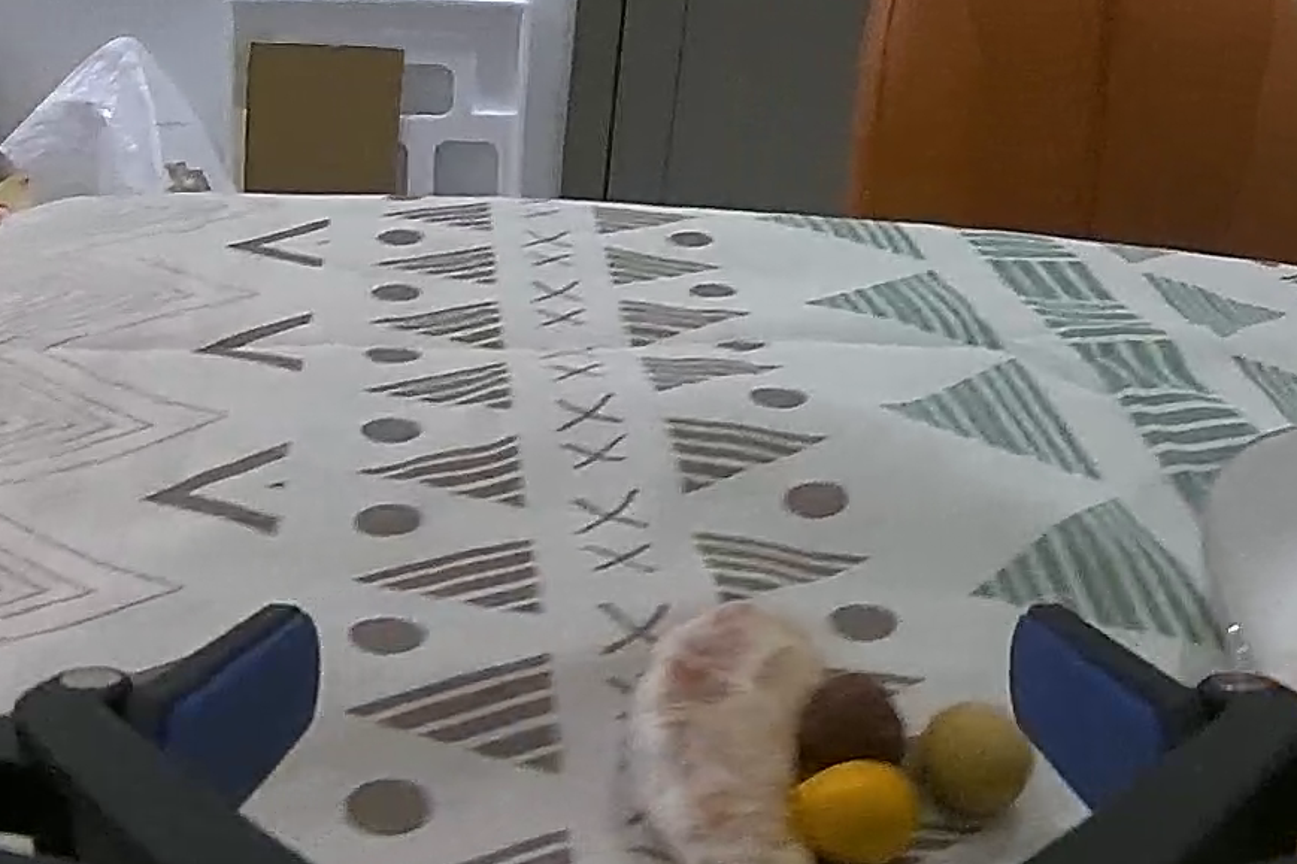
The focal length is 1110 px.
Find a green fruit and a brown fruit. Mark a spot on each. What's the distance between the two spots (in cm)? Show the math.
Green fruit: at (969, 757), depth ≈ 23.6 cm
Brown fruit: at (851, 717), depth ≈ 24.3 cm
Difference across the image ≈ 2.8 cm
Depth difference = 24.3 - 23.6 = 0.7 cm
Straight-line distance = √(difference across the image² + depth difference²) = √(2.8² + 0.7²) = 2.9 cm
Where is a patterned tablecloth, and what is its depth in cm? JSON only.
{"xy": [460, 433], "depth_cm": 34.5}
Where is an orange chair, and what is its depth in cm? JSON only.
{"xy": [1106, 73], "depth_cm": 79.1}
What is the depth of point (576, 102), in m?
1.715
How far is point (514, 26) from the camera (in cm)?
162.9
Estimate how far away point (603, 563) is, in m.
0.300
